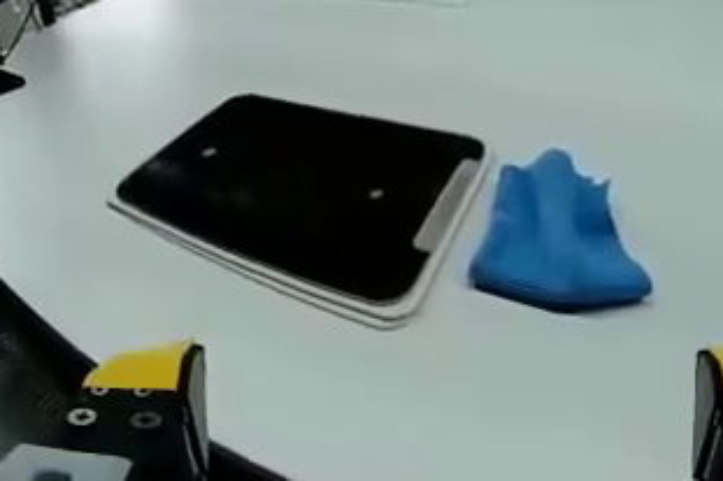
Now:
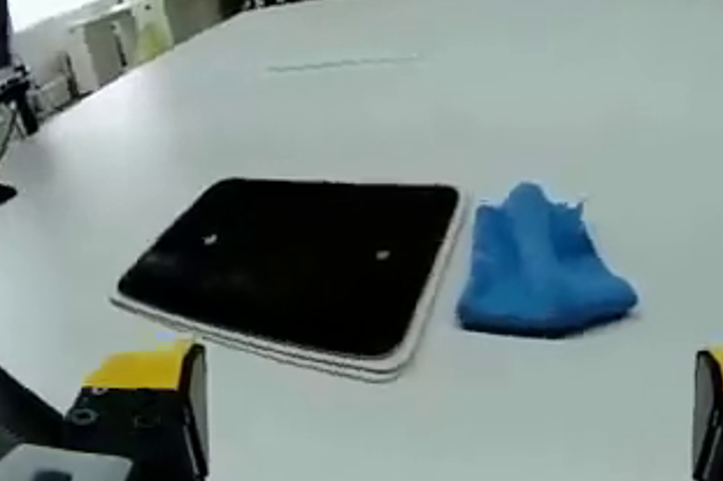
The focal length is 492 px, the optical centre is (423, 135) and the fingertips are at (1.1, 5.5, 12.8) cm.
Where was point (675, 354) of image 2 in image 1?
[681, 349]
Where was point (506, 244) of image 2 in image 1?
[527, 206]
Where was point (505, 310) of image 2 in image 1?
[519, 276]
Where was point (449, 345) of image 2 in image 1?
[459, 302]
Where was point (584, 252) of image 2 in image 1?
[606, 232]
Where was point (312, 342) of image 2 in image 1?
[316, 277]
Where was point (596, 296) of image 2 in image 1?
[612, 279]
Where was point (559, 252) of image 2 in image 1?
[580, 227]
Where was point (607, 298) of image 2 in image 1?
[623, 283]
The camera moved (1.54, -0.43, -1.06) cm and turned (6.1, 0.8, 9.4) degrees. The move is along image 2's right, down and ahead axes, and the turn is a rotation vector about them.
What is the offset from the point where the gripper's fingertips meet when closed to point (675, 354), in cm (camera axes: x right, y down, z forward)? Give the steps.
Same point in image 1: (681, 349)
Lens distortion: too large to triangulate
Depth ≈ 19.2 cm
Right of the camera ≈ 11.8 cm
Down from the camera ≈ 10.3 cm
From the fingertips = (right, down, depth) − fingertips = (11.8, 10.3, 19.2) − (1.1, 5.5, 12.8) = (10.7, 4.8, 6.4) cm
Between the fingers? no
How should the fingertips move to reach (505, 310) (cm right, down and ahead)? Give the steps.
Same point in image 1: (519, 276)
Lens distortion: small
With the camera's turn undone = (519, 276) rotated by (-6.1, -0.8, -9.4) degrees = (542, 316)
Disparity in x = 542 − 505 = 37 px
Pixels from centre = 542 − 423 = 119 px
Depth = (focal length × move right − pixels from centre × move ahead) ÷ disparity = (492 × 1.54 − 119 × (-1.06)) ÷ 37 = (757.68 − (-126.14)) ÷ 37 = 883.82 ÷ 37 = 23.9 cm
Right of the camera ≈ 4.2 cm
Down from the camera ≈ 9.0 cm
From the fingertips = (right, down, depth) − fingertips = (4.2, 9.0, 23.9) − (1.1, 5.5, 12.8) = (3.1, 3.5, 11.1) cm
Between the fingers? no
